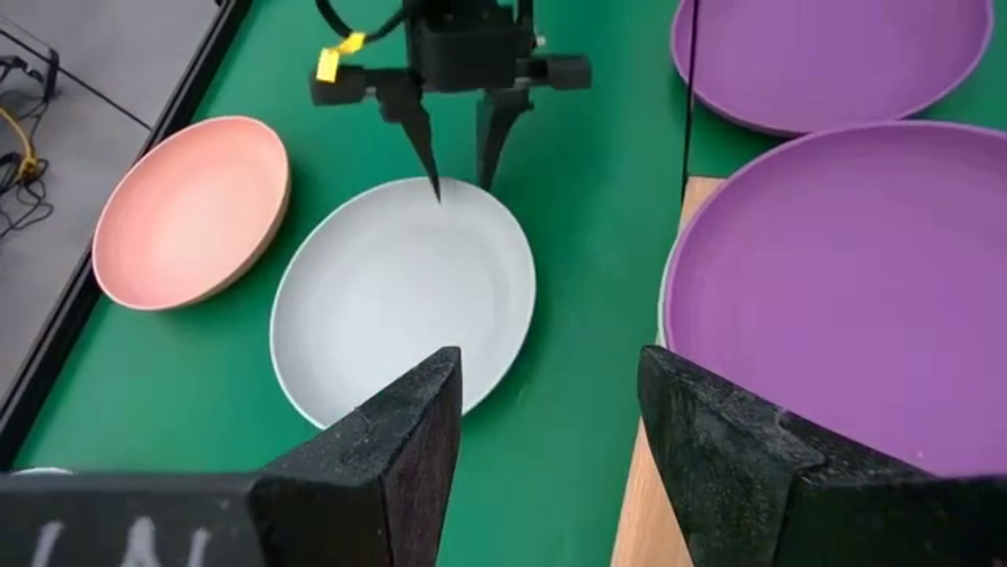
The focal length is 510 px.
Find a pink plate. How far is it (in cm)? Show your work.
Position in the image: (197, 203)
Edge pixels: (111, 297), (274, 133)
Size in pixels = √((274 − 111)² + (297 − 133)²) = 231 px
Physical size ≈ 19.5 cm
Distance = focal length × physical size / size in pixels = 510 × 19.5 / 231 = 43.1 cm
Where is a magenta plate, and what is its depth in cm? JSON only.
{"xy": [812, 65], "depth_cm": 36.5}
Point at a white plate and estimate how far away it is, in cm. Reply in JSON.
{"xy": [406, 282], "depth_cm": 37.2}
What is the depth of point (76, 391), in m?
0.421
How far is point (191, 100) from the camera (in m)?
0.539
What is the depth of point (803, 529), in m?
0.057
